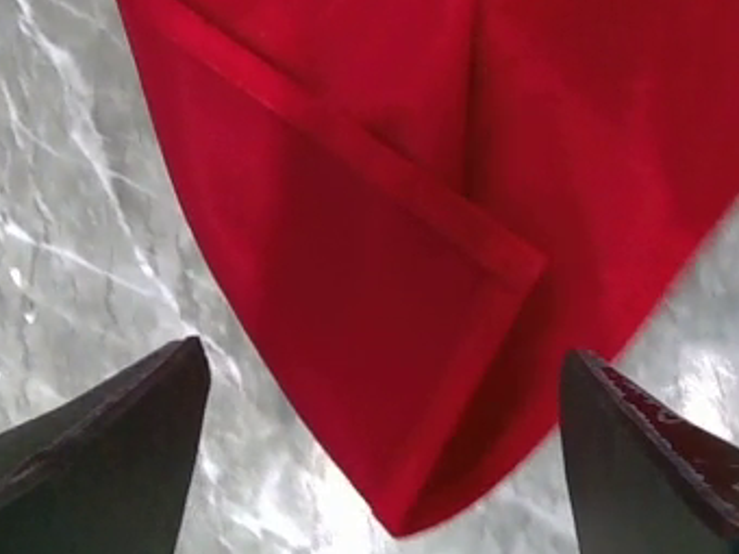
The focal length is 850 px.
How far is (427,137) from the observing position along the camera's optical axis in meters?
0.202

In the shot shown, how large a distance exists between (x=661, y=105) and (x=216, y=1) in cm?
11.3

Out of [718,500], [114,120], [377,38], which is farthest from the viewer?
[114,120]

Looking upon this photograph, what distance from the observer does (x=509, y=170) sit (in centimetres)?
21.2

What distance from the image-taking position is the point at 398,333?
20.6 cm

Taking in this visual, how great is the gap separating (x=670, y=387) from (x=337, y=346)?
0.286ft

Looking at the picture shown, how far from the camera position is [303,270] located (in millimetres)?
208

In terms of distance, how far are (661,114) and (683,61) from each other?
0.046 ft

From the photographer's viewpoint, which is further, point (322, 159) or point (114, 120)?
point (114, 120)

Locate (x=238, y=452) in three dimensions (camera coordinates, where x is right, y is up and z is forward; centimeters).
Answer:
(-3.5, -4.8, 23.3)

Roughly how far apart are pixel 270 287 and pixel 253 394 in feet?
0.117

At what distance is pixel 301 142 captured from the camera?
0.667ft

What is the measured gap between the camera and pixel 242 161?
20.7 cm

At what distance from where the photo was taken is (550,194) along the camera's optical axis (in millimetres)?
211

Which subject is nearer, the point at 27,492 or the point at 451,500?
the point at 27,492

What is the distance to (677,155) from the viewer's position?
8.24 inches

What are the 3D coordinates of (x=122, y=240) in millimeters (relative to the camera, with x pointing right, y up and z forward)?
(-66, 10, 233)

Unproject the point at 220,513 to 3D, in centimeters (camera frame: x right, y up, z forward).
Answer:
(-4.0, -6.4, 23.4)

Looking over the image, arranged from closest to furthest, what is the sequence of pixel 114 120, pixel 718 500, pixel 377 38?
1. pixel 718 500
2. pixel 377 38
3. pixel 114 120

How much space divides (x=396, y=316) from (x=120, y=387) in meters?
0.094

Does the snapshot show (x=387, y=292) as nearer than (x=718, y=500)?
No

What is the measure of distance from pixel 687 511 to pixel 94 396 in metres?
0.078

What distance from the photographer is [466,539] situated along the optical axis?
0.744 feet
